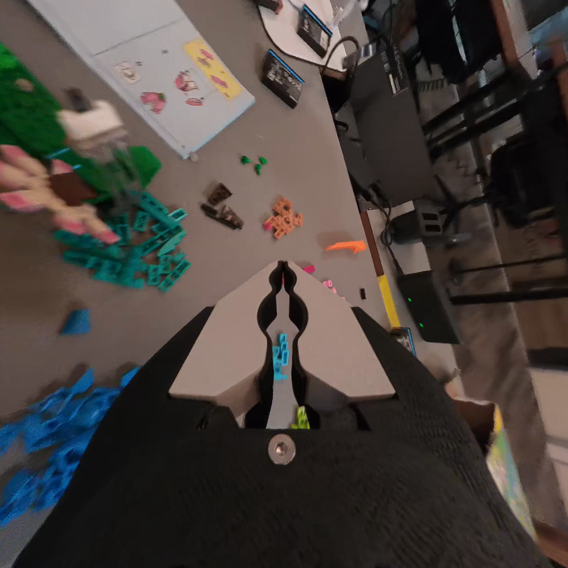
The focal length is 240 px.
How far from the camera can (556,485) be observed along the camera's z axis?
117.06 inches

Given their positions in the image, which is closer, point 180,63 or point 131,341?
point 131,341

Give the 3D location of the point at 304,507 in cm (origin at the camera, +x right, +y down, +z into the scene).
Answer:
(0.4, 4.0, 4.2)

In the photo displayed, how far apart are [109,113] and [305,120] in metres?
0.28

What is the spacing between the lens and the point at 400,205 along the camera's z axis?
17.32 inches

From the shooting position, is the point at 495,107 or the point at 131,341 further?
the point at 495,107

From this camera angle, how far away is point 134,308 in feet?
0.61

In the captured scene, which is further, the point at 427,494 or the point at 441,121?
the point at 441,121

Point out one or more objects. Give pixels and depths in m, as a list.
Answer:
- grey table [215,276]: 0.228 m
- instruction booklet [147,70]: 0.216 m

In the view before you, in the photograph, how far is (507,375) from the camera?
2.53m

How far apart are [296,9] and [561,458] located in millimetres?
4931

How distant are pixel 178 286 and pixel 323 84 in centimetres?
37.0

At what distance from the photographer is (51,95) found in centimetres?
17.3

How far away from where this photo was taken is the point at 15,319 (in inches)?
5.94

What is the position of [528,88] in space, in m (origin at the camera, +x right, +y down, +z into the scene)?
(1.045, -0.834, 1.017)

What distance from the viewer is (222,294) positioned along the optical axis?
0.23m

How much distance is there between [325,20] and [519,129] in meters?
3.82

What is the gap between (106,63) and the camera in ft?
0.65
